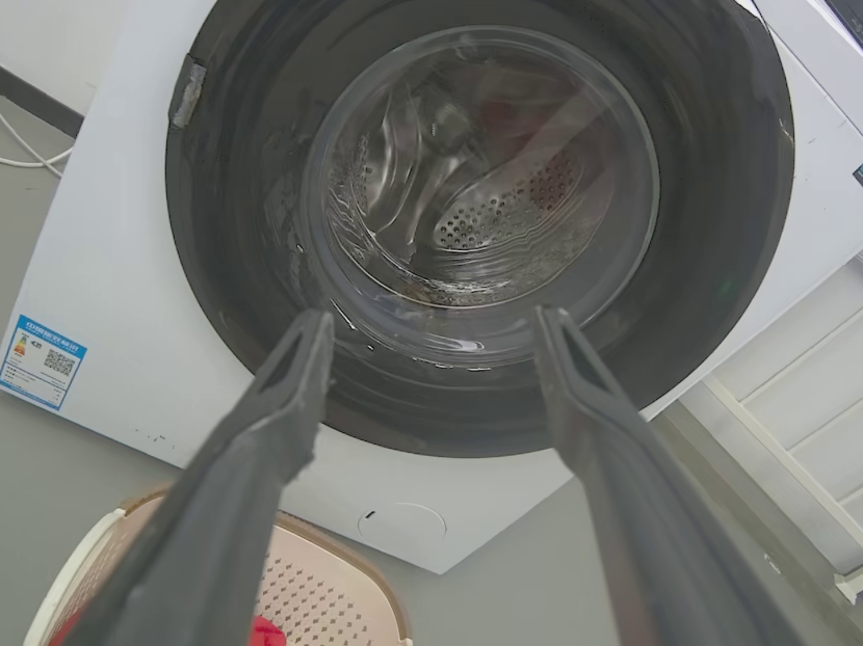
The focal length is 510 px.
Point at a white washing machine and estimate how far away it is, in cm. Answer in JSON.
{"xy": [434, 131], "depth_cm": 44.9}
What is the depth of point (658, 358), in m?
0.48
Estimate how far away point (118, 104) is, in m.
0.39
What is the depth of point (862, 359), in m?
1.72
